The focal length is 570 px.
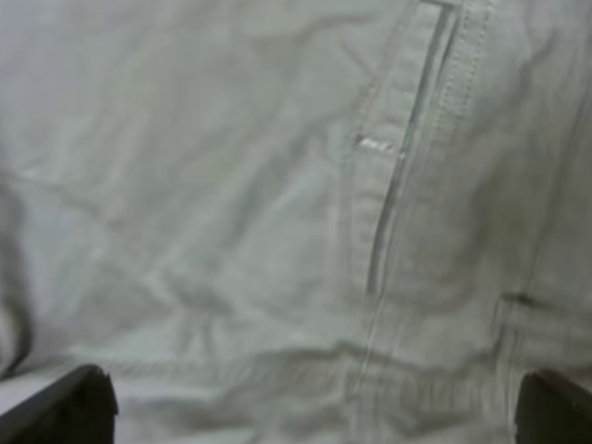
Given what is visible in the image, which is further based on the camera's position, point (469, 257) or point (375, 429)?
point (375, 429)

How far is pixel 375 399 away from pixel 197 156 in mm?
148

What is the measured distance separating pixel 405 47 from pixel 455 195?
0.221ft

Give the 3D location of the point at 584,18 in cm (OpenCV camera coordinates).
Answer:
(11.2, -7.9, 21.0)

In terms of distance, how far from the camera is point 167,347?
1.031 ft

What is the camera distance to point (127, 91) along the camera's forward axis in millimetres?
296

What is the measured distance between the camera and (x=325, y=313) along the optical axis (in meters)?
0.274

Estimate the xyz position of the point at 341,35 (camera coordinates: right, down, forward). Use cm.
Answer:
(2.0, -8.4, 24.8)

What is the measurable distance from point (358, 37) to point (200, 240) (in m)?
0.129

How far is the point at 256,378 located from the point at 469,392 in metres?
0.107

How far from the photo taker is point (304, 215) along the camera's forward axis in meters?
0.270

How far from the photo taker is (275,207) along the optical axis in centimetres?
27.5

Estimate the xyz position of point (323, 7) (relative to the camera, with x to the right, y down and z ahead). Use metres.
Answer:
(0.013, -0.097, 0.249)

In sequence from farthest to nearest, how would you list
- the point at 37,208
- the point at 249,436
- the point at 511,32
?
the point at 37,208 → the point at 249,436 → the point at 511,32

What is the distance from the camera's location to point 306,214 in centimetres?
26.9

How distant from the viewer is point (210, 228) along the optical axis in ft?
0.955

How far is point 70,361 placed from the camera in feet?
1.128

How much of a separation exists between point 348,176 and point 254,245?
61 millimetres

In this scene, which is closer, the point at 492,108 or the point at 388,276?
the point at 492,108

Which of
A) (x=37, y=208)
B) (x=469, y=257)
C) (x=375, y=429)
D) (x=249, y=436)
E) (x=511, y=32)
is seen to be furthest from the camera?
(x=37, y=208)

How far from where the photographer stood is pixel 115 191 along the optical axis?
0.310 meters

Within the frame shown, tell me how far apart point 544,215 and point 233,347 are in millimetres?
166

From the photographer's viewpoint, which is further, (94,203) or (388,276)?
(94,203)
